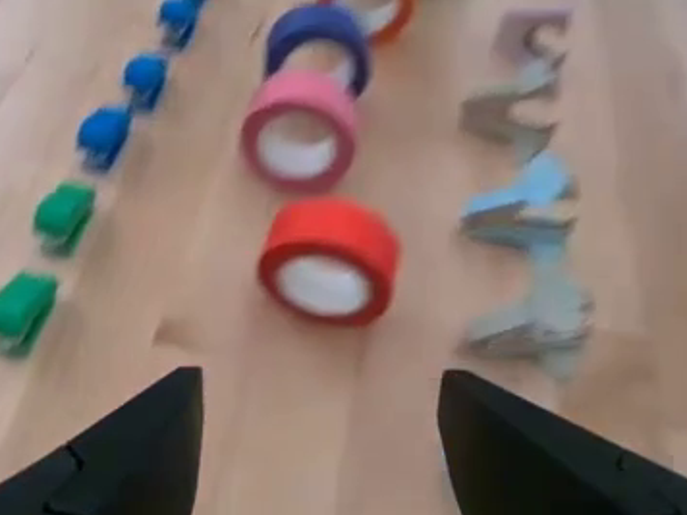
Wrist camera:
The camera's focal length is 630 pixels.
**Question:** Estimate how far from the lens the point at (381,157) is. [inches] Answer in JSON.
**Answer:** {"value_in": 14.8}

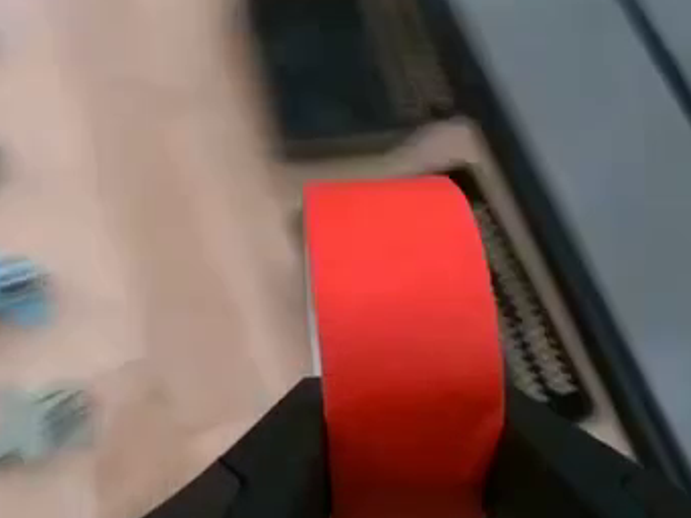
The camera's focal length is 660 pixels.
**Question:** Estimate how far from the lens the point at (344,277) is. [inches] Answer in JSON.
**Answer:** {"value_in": 3.6}

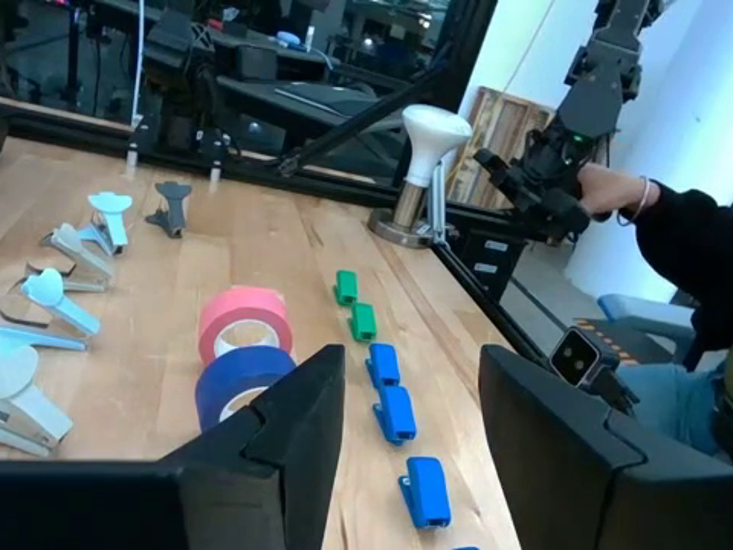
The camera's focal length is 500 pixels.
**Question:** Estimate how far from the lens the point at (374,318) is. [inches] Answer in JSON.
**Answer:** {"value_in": 17.9}

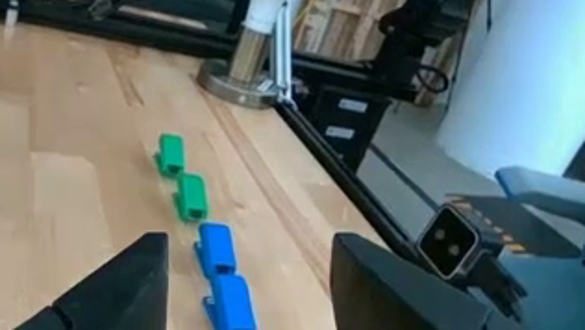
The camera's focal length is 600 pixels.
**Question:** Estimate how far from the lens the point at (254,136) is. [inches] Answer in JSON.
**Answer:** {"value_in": 25.0}

